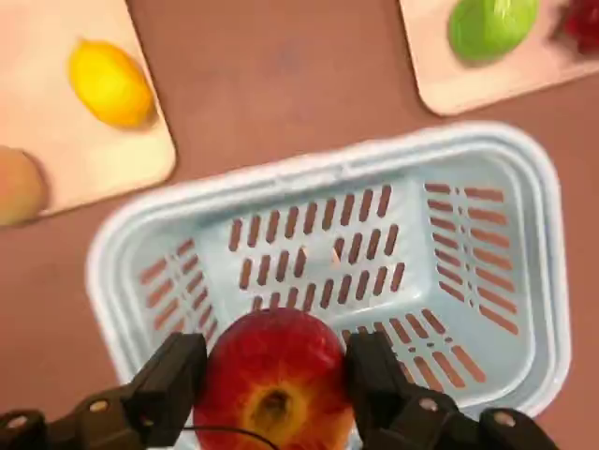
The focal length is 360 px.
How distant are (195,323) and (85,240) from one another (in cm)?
16.9

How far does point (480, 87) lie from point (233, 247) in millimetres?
330

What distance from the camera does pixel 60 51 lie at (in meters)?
0.366

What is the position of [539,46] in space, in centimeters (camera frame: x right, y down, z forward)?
(26.1, -20.1, 39.5)

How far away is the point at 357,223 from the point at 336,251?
0.135 ft

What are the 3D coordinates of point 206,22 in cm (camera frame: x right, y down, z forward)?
(-9.9, -21.3, 37.1)

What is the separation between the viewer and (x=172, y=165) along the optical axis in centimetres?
38.7

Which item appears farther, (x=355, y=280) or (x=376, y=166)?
(x=355, y=280)

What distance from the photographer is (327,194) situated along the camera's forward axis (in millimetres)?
411

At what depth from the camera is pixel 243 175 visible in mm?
228

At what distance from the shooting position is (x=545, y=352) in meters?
0.274

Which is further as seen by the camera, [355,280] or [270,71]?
[355,280]

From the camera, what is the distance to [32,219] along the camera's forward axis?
0.396m

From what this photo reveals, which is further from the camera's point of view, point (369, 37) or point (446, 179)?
point (369, 37)

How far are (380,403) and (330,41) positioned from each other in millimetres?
374

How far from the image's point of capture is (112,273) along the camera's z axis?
0.779 feet

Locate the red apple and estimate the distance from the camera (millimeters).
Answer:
(273, 380), 119 millimeters

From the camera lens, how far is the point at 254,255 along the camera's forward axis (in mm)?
418
